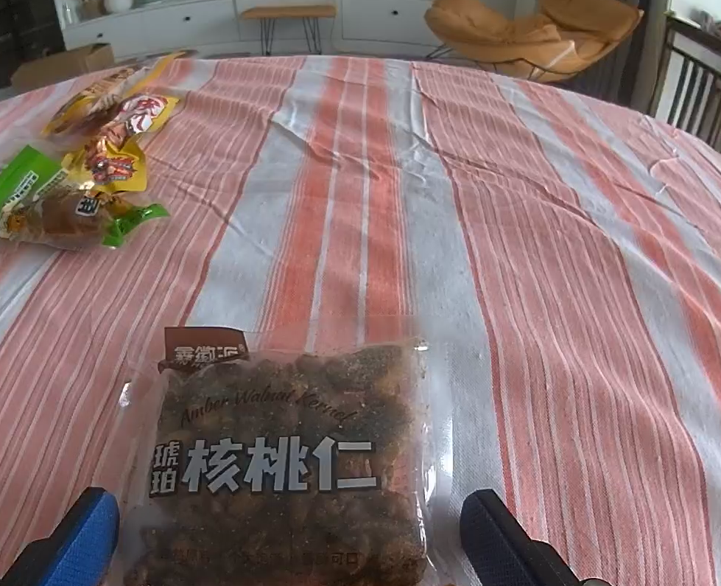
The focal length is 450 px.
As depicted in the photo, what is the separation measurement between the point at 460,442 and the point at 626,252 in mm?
151

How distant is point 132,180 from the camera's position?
223 millimetres

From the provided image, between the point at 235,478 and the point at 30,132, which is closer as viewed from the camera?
the point at 235,478

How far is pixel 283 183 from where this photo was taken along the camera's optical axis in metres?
0.226

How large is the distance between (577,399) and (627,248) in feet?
0.375

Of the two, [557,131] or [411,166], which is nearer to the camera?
[411,166]

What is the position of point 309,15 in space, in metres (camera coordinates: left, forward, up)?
(0.193, 2.044, 1.450)

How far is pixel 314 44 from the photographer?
7.443 feet

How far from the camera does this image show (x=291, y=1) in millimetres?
2127

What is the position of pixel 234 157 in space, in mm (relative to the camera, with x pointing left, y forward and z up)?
(69, 249, 80)

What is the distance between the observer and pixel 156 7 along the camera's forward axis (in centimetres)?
211.1

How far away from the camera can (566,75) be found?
151.1cm

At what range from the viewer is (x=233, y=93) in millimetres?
337

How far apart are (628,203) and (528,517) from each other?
0.739 ft

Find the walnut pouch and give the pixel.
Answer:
(283, 472)

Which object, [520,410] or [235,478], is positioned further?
[520,410]

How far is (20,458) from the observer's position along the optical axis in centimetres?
10.7

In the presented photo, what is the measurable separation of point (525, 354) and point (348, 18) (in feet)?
8.329
